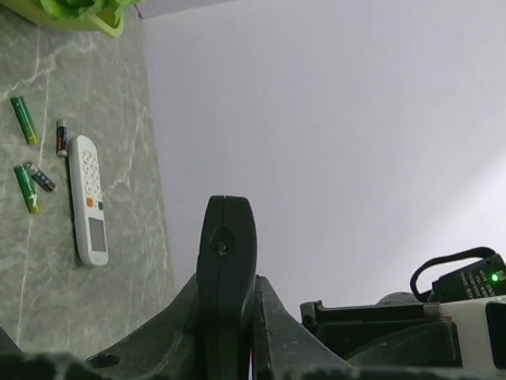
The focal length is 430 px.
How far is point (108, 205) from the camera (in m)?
0.561
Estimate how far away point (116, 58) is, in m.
0.680
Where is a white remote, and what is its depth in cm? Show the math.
Location: (86, 193)
Edge pixels: (81, 135), (94, 264)
Size in the image = √((94 − 81)² + (264 − 135)²) = 130 px
True size ≈ 14.2 cm
Distance = focal length × true size / size in the image = 430 × 14.2 / 130 = 47.0 cm
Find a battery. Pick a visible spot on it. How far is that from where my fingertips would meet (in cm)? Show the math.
Where the fingertips would meet: at (234, 283), depth ≈ 14.9 cm
Battery: at (46, 182), depth ≈ 40.4 cm
Forward = object depth − fingertip depth = 40.4 − 14.9 = 25.5 cm
Right of the fingertips ≈ -19.0 cm
Down from the fingertips ≈ -6.4 cm
Total distance = √(forward² + right² + down²) = √(25.5² + (-19.0)² + (-6.4)²) = 32.4 cm
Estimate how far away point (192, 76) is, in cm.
87.7
